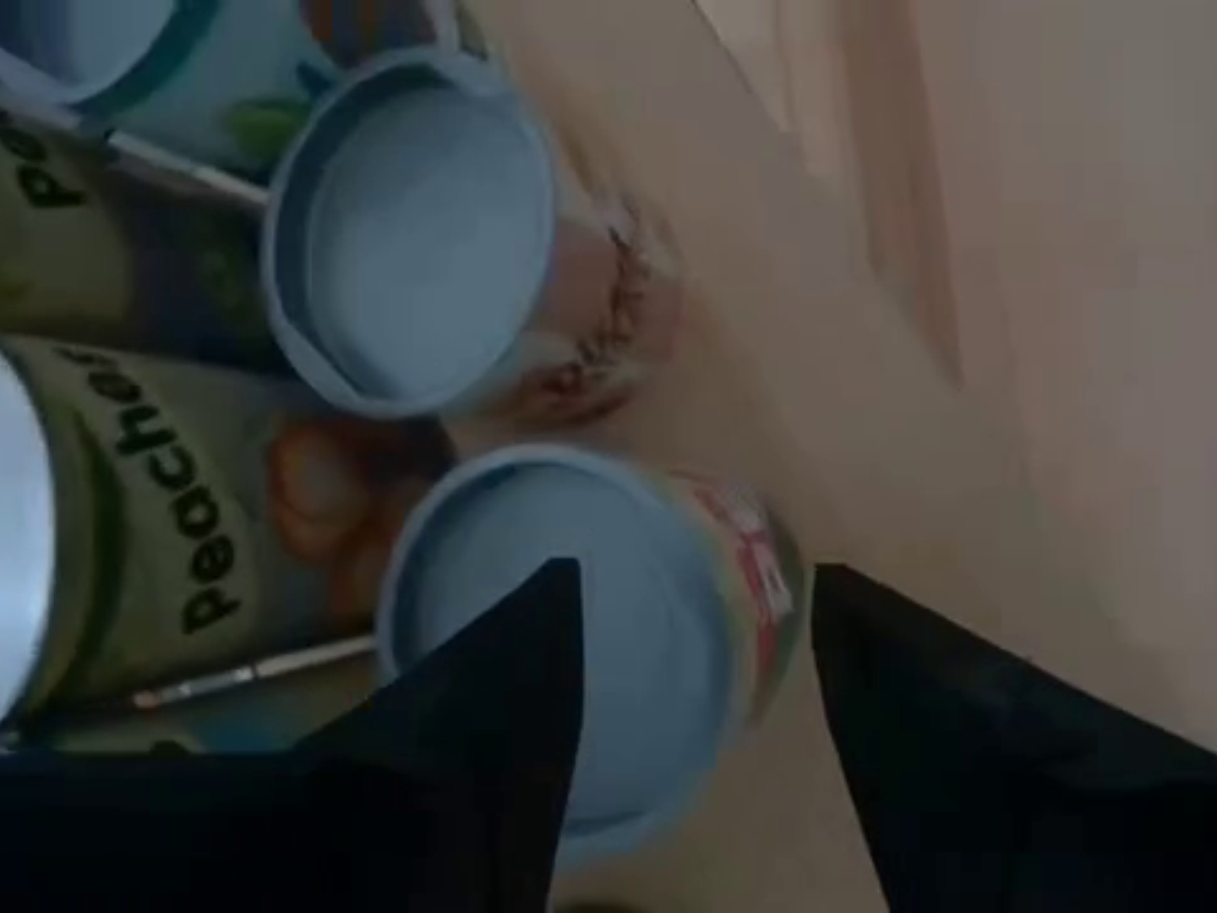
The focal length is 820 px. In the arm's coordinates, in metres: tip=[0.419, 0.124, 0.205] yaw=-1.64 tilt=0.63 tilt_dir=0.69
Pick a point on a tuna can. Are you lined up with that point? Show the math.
Tuna can: at (695, 574)
Where the gripper would land if lowered straight down: (751, 600)
Gap right in the picture: about -0.007 m
Gap up in the picture: about 0.004 m
Picture right, in the arm's axes = (cos(yaw), sin(yaw)) = (cos(-1.64), sin(-1.64)) = (-0.069, -0.998)
Picture up, in the arm's axes = (-sin(yaw), cos(yaw)) = (0.998, -0.069)
Move = gap right * picture right + gap up * picture up = -0.007 * (-0.069, -0.998) + 0.004 * (0.998, -0.069) = (0.004, 0.007) m
Target = tip + move = (0.419, 0.124) + (0.004, 0.007) = (0.423, 0.131) m
Distance to move = sqrt(0.004^2 + 0.007^2) = 0.008 m
Lined up (within 0.02 m)? 0.008 < 0.02, so yes
